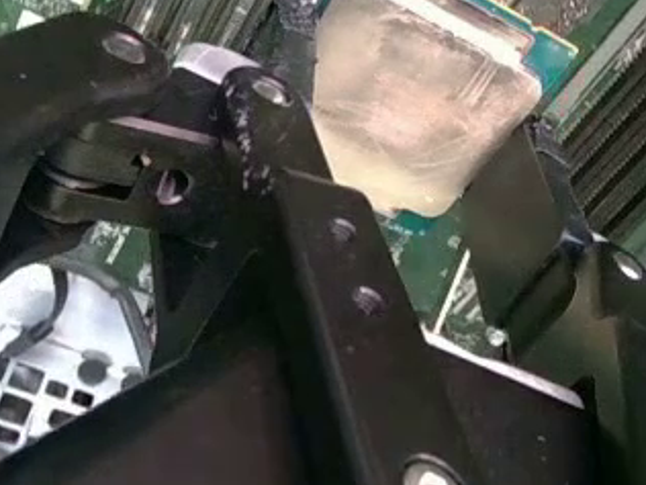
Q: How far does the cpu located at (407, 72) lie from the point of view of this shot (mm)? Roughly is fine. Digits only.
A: 141
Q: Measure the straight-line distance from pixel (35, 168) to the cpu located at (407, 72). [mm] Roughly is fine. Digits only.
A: 68
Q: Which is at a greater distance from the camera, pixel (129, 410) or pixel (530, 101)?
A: pixel (530, 101)
